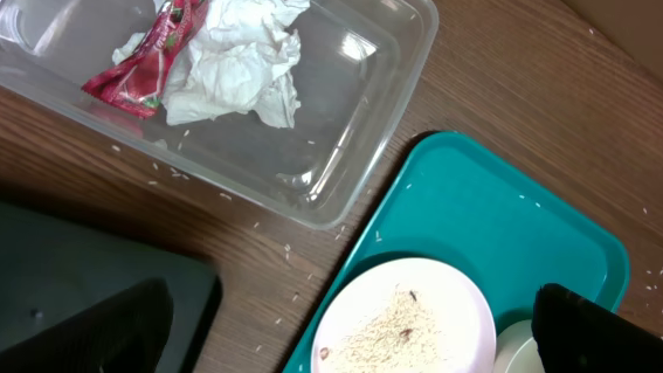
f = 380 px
### Of the two upright gridlines in a rule-of-thirds overlay, which one, left or right, is closer to the red wrapper?
left

### After a horizontal flip (left swapped with right), which half of the image would the red wrapper be in, left or right?
right

